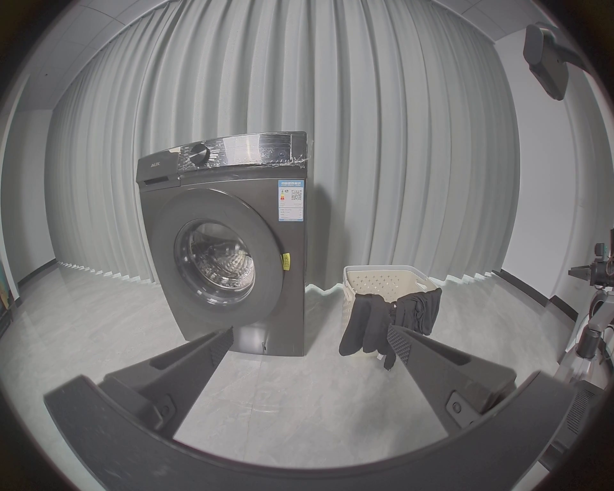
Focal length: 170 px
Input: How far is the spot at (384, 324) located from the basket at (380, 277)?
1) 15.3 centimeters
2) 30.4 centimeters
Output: 2)
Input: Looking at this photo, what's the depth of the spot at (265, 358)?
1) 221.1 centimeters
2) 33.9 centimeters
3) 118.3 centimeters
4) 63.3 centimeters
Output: 4)
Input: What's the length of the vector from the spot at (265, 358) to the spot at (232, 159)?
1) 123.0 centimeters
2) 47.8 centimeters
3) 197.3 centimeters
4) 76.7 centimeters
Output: 4)
